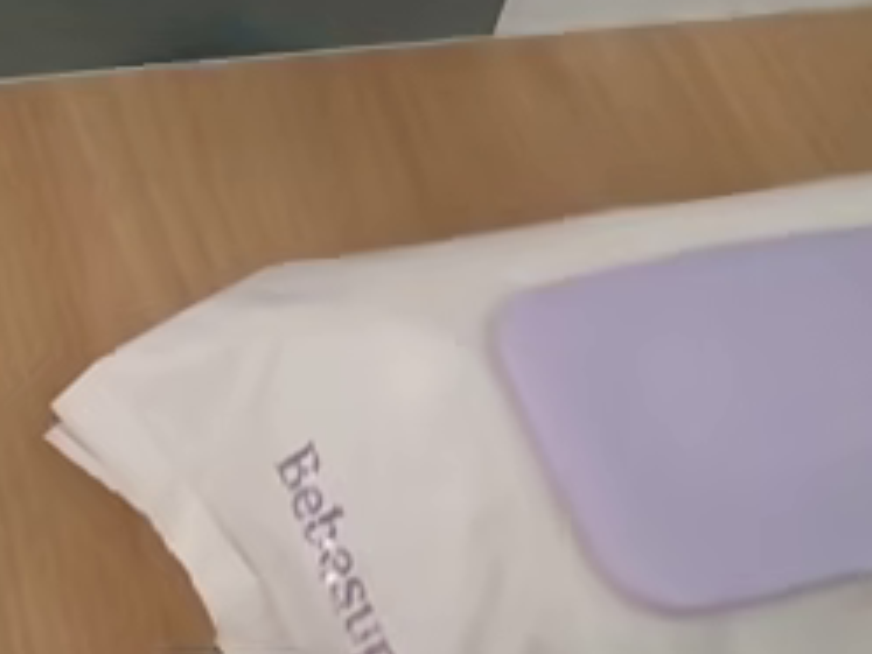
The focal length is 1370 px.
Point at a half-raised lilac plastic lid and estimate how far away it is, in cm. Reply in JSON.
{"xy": [786, 414], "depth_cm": 25.1}
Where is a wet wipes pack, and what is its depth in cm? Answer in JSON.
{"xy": [656, 529], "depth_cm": 23.5}
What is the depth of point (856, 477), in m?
0.25
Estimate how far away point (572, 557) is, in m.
0.23
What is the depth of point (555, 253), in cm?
26.4
